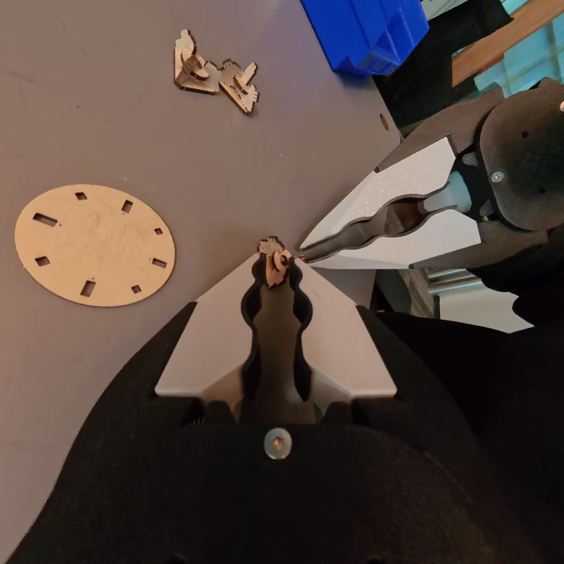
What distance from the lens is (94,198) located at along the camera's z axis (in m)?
0.100

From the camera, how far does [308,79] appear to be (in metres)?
0.274

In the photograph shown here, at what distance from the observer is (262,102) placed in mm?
203

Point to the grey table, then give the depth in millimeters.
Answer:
(152,146), 126 millimeters

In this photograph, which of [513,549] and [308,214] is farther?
[308,214]

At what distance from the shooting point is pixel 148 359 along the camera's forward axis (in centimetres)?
7.2

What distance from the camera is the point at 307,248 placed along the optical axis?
6.36 inches

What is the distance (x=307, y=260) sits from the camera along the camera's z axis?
0.591 ft

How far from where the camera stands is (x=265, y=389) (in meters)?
0.140

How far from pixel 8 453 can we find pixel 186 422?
6.4cm

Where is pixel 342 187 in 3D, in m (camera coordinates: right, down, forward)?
(0.068, -0.108, 0.269)

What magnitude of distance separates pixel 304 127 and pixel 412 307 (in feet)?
7.845

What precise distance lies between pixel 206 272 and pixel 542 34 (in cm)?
666.7

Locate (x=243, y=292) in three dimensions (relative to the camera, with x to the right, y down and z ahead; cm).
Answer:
(-1.7, 0.4, 10.1)

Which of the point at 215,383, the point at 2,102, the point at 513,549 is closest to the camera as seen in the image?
the point at 513,549

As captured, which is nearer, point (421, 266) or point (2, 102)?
point (2, 102)

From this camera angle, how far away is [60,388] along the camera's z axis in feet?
0.271

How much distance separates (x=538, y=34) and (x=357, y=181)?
21.065ft
